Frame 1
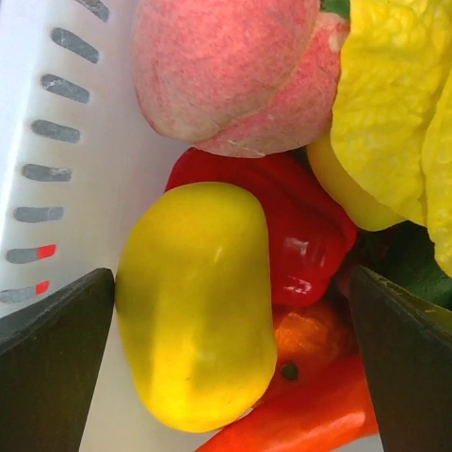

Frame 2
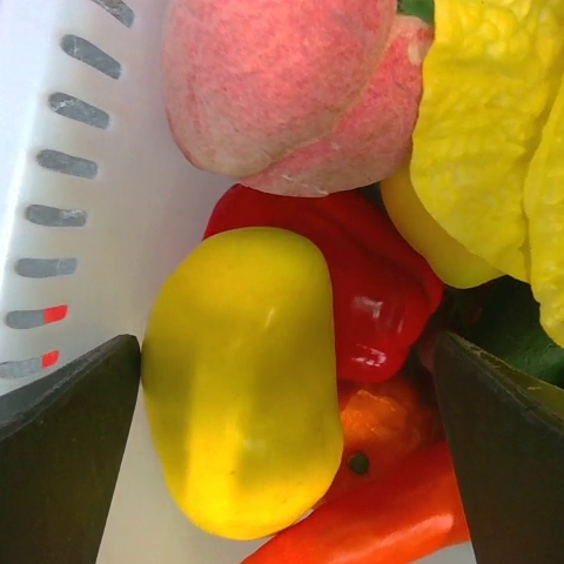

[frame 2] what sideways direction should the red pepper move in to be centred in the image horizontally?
left

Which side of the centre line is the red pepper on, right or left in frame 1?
right

